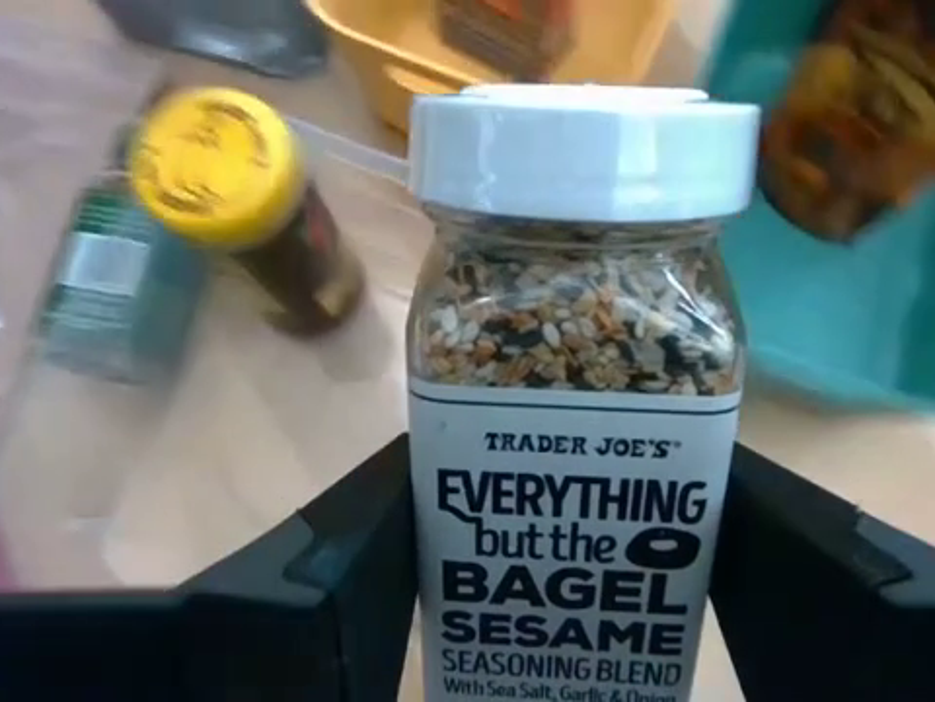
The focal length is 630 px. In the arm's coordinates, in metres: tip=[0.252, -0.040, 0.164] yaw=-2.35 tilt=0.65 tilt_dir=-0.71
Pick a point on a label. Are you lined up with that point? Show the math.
Label: pixel (445, 584)
Going straight down, the gripper lands at: (566, 456)
Offset right in the image ≈ -0.017 m
Offset up in the image ≈ -0.020 m
Image right, in the arm's axes = (cos(yaw), sin(yaw)) = (cos(-2.35), sin(-2.35)) = (-0.703, -0.711)
Image up, in the arm's axes = (-sin(yaw), cos(yaw)) = (0.711, -0.703)
Move = offset right · image right + offset up · image up = -0.017 · (-0.703, -0.711) + (-0.020) · (0.711, -0.703) = (-0.002, 0.026) m
Goal = tip + move = (0.252, -0.040) + (-0.002, 0.026) = (0.250, -0.014) m
Length of the move = √((-0.002)² + 0.026²) = 0.026 m
Lined up (within 0.02 m)? 0.026 ≥ 0.02, so no
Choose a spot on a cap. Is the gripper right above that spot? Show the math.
Cap: pixel (579, 151)
Going straight down, the gripper lands at: (566, 456)
Offset right in the image ≈ 0.000 m
Offset up in the image ≈ 0.024 m
Image right, in the arm's axes = (cos(yaw), sin(yaw)) = (cos(-2.35), sin(-2.35)) = (-0.703, -0.711)
Image up, in the arm's axes = (-sin(yaw), cos(yaw)) = (0.711, -0.703)
Move = offset right · image right + offset up · image up = 0.000 · (-0.703, -0.711) + 0.024 · (0.711, -0.703) = (0.017, -0.017) m
Goal = tip + move = (0.252, -0.040) + (0.017, -0.017) = (0.269, -0.057) m
Length of the move = √(0.017² + (-0.017)²) = 0.024 m
Lined up (within 0.02 m)? 0.024 ≥ 0.02, so no
